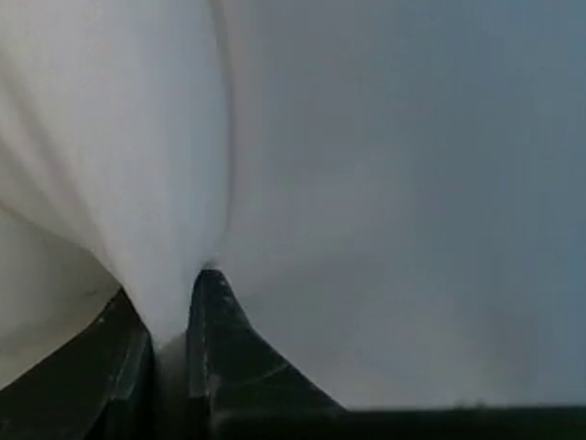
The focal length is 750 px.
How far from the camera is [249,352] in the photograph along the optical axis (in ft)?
0.322

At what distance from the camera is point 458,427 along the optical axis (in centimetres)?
3.5

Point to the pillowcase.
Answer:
(510, 77)

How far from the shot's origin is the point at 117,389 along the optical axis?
85 millimetres

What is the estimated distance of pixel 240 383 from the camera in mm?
87

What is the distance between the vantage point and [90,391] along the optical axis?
0.276ft
